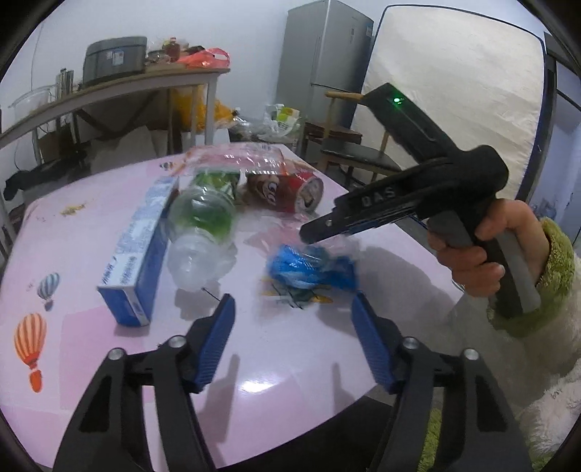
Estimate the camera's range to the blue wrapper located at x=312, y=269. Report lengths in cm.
18.5 centimeters or so.
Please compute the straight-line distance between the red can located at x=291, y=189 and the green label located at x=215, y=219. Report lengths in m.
About 0.111 meters, straight-line.
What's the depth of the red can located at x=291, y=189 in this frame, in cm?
26.6 centimeters, roughly.
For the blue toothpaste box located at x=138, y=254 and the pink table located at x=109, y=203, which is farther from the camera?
My answer is the pink table.
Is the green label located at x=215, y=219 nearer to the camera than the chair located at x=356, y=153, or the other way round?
The green label sits closer.
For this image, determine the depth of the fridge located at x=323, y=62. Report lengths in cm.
132.4 centimeters or so.
